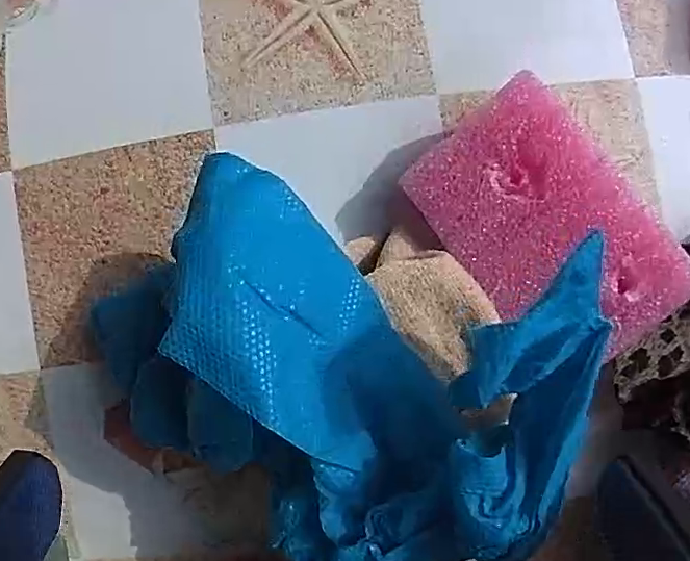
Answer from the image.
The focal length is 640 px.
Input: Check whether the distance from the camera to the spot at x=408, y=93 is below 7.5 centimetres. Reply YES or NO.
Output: NO
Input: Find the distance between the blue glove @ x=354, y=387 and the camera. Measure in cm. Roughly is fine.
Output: 12 centimetres
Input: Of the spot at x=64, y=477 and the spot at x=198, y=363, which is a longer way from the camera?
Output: the spot at x=64, y=477
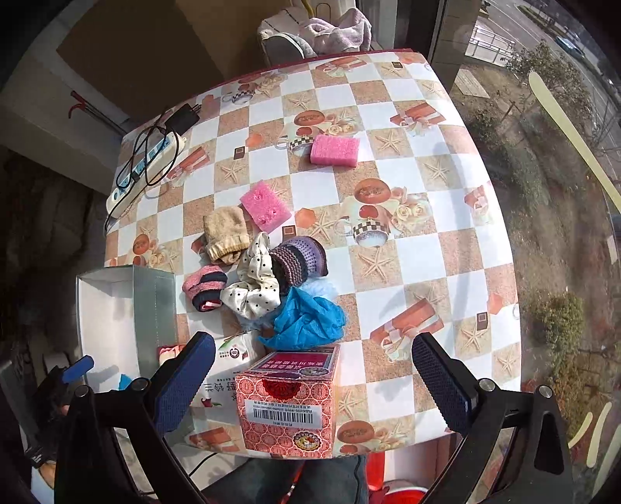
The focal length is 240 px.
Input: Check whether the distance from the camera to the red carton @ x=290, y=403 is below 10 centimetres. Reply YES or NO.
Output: NO
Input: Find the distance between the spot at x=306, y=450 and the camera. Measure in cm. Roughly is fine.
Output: 15 centimetres
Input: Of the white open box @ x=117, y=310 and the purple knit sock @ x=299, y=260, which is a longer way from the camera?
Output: the white open box
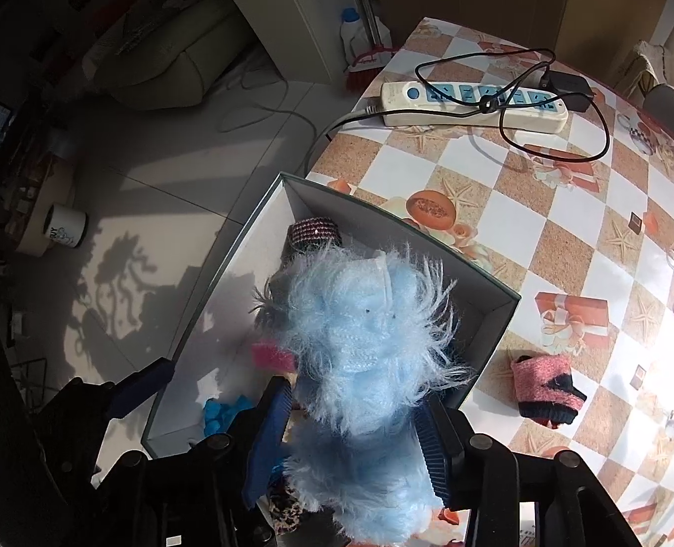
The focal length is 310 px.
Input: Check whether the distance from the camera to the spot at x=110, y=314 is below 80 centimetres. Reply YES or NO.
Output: NO
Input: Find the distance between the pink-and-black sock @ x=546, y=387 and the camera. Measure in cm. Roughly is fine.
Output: 19 centimetres
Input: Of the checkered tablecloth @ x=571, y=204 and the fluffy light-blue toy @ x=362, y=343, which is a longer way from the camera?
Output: the checkered tablecloth
